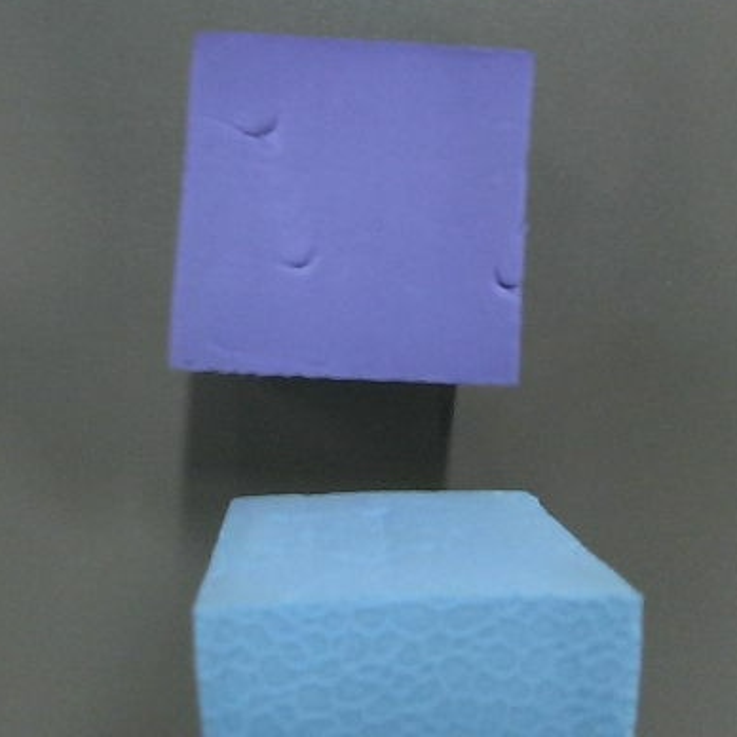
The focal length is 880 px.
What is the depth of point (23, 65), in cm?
21.4
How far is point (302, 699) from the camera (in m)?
0.111
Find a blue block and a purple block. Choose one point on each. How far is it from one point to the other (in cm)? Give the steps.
Blue block: pixel (418, 625), depth: about 11.2 cm
Purple block: pixel (356, 206), depth: about 15.2 cm
Gap in the image plane: about 5.8 cm
Depth gap = 15.2 - 11.2 = 4.0 cm
Distance = sqrt(gap in the image plane^2 + depth gap^2) = sqrt(5.8^2 + 4.0^2) = 7.0 cm
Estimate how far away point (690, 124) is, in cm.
21.6
